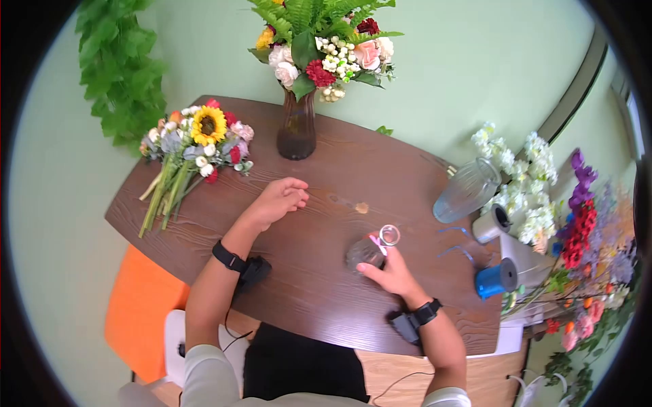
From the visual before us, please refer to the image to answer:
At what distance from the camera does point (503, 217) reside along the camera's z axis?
424 mm

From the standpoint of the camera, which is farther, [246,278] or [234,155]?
[234,155]

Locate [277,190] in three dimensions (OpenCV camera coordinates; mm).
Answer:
(-92, -26, 357)

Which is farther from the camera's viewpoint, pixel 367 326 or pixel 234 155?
pixel 234 155

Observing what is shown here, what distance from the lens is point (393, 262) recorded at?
0.35 metres

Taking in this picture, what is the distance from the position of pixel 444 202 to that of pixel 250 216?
439 mm

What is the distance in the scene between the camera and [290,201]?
13.88 inches

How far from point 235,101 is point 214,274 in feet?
2.25

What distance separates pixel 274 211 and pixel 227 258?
111mm

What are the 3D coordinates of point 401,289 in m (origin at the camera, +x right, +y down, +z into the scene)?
(0.125, 0.147, 0.331)

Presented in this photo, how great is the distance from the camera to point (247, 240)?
1.064ft

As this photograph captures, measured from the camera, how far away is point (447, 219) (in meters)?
0.48

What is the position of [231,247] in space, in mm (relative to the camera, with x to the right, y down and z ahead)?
(-161, 68, 308)

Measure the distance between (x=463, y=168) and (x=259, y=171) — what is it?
1.551 ft

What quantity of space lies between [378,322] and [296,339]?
170 millimetres

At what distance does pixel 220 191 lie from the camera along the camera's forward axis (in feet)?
1.44

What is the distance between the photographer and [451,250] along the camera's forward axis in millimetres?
447

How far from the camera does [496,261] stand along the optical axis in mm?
463

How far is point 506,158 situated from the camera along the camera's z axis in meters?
0.43

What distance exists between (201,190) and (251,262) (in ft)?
0.79
